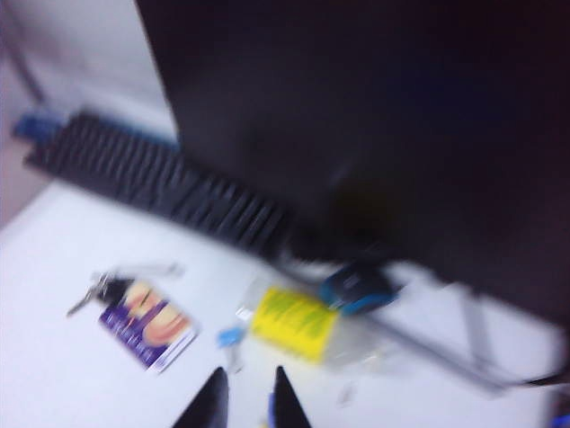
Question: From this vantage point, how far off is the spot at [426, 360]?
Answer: Approx. 46.4 cm

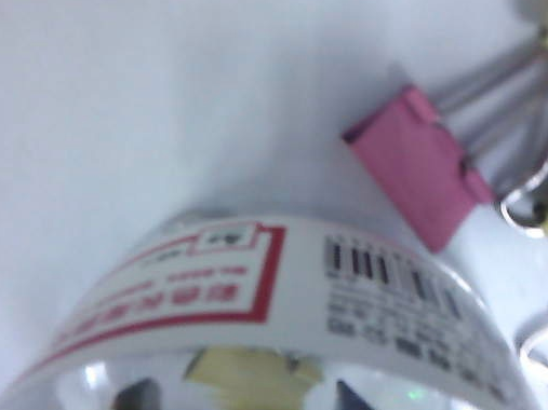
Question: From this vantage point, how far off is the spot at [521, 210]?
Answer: Approx. 9.2 cm

